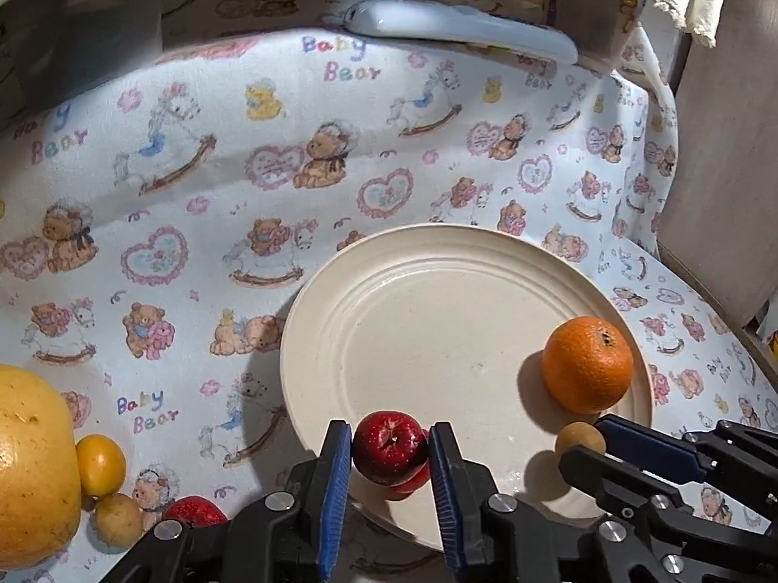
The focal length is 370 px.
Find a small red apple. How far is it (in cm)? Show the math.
Location: (389, 447)
Edge pixels: (389, 410), (389, 488)
Apparent size = 488 - 410 = 78 px
True size ≈ 2.8 cm
Depth = focal length × true size / apparent size = 370 × 2.8 / 78 = 13.3 cm
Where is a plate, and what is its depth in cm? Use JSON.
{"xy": [448, 271], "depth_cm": 22.8}
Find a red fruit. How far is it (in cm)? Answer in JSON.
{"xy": [194, 511], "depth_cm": 12.0}
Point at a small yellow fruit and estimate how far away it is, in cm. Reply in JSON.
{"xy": [100, 465], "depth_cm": 12.2}
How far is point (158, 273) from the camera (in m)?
0.165
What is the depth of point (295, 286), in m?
0.213
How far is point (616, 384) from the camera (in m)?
0.155
